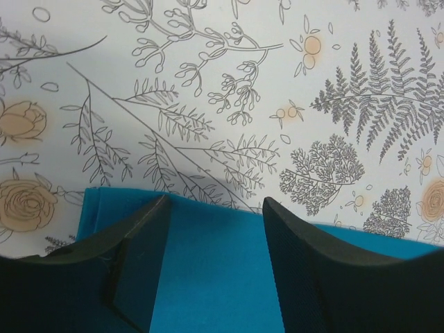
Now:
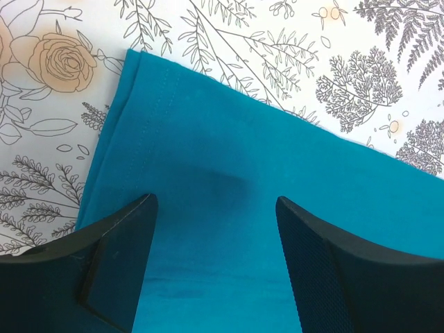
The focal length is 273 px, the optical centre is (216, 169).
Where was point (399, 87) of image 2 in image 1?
[361, 165]
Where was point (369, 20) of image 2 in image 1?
[326, 112]
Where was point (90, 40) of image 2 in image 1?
[49, 179]
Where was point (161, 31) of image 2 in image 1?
[120, 159]
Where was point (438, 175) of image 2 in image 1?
[406, 235]
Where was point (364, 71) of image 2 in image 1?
[325, 158]
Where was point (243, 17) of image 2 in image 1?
[201, 132]
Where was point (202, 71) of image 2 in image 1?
[164, 188]
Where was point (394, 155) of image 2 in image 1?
[362, 225]
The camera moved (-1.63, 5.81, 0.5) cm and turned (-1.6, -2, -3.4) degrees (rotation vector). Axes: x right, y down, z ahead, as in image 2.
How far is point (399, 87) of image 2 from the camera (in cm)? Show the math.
Same point in image 1: (361, 165)
Lens distortion: small
Without the rotation = (361, 165) rotated by (1.6, 2, 3.4) degrees = (374, 166)
Shift in y = 166 - 87 = 79 px
Pixels from centre = 166 - 169 = -3 px
Depth = (focal length · move down - pixels from centre · move ahead) / shift = (273 · 5.81 - (-3) · 0.5) / 79 = (1586.13 - (-1.5)) / 79 = 1587.63 / 79 = 20.1 cm
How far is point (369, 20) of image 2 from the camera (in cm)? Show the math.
Same point in image 1: (326, 112)
Lens distortion: small
Without the rotation = (326, 112) rotated by (1.6, 2, 3.4) degrees = (341, 110)
Shift in y = 110 - 20 = 90 px
Pixels from centre = 110 - 169 = -59 px
Depth = (focal length · move down - pixels from centre · move ahead) / shift = (273 · 5.81 - (-59) · 0.5) / 90 = (1586.13 - (-29.5)) / 90 = 1615.63 / 90 = 18.0 cm
